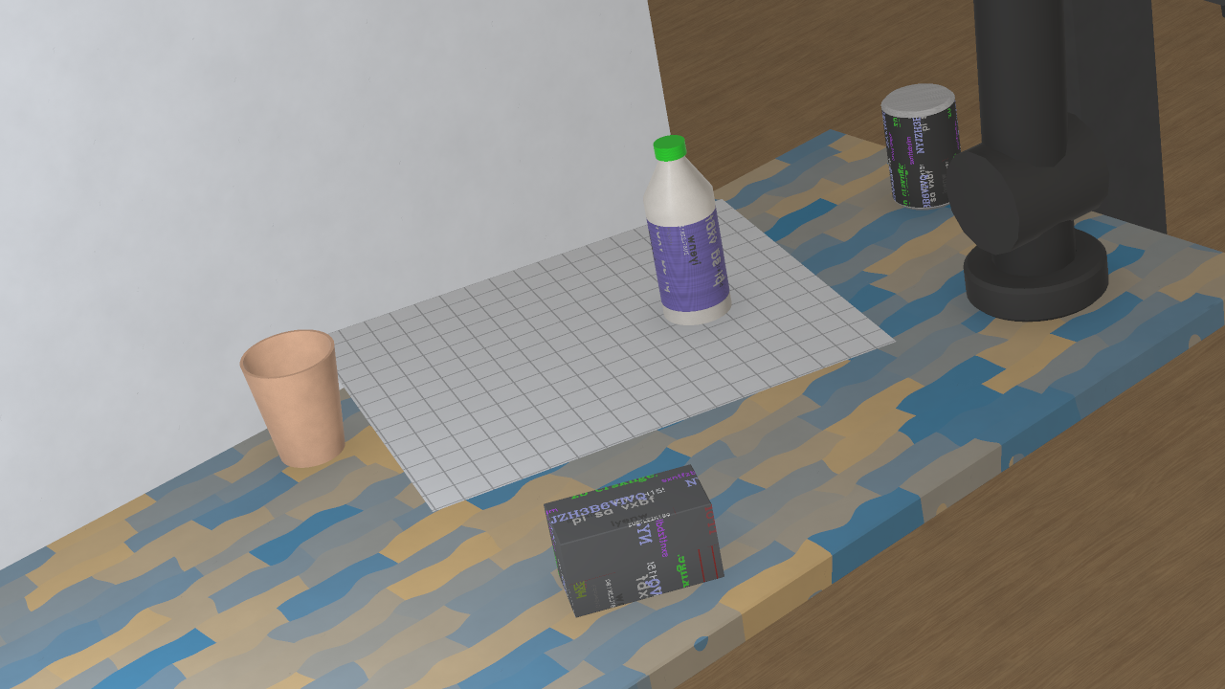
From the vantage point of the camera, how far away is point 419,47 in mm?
2692

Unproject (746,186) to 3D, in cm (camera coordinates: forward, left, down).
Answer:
(260.8, -14.2, -16.8)

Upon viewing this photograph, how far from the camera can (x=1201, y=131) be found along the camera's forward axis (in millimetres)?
4195

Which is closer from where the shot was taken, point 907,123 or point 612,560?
point 612,560

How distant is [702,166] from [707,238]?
209.6 centimetres

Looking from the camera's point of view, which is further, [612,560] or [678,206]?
[678,206]

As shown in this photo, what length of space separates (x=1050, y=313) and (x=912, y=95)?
330 millimetres

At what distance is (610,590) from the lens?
1.967 m

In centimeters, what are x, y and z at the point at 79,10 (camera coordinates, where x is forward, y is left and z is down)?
(241.8, 52.4, -32.9)

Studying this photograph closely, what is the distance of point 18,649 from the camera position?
2.069m

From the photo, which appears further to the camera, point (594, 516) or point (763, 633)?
point (763, 633)

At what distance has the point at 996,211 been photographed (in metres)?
2.219

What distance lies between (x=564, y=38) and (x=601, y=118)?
11.8 centimetres

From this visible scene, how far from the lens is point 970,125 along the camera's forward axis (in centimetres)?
436.9

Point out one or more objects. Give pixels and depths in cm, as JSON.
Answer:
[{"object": "bottle", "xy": [685, 238], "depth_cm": 231.5}, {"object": "box", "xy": [634, 540], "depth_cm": 195.1}]

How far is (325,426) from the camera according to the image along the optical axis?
87.96 inches

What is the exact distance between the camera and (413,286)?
9.124ft

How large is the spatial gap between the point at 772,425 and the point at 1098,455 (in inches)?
51.93
